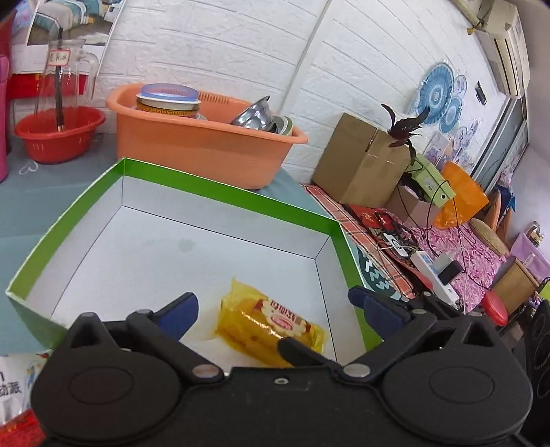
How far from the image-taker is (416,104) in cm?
80.9

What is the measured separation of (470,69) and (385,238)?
104.1 centimetres

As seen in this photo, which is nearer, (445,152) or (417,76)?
(417,76)

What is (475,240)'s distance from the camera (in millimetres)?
1273

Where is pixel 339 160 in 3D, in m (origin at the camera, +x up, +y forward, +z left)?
(0.226, 0.727, -0.172)

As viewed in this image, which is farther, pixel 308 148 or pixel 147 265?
pixel 308 148

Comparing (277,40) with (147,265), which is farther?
(277,40)

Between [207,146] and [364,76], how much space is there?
0.594 m

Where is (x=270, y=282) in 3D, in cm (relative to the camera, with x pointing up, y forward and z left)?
(-5.2, 28.4, 1.3)

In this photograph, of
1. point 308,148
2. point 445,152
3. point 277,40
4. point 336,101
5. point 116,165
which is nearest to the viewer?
point 116,165

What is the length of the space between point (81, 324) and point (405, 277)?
620mm

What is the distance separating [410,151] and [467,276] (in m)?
0.527

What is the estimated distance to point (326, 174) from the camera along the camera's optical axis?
0.774 metres

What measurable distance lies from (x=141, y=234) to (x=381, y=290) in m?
0.331

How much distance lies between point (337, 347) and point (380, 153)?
600 mm

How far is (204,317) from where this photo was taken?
8.49 inches

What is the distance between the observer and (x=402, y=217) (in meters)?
0.834

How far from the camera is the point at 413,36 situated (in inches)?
22.73

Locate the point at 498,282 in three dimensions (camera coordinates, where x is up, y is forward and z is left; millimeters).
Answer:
(-439, 1727, -2038)

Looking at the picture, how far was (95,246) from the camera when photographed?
0.216 meters

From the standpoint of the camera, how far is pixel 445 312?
0.171m

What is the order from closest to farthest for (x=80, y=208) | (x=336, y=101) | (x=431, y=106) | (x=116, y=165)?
(x=80, y=208)
(x=116, y=165)
(x=336, y=101)
(x=431, y=106)

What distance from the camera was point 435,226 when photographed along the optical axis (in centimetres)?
102.5
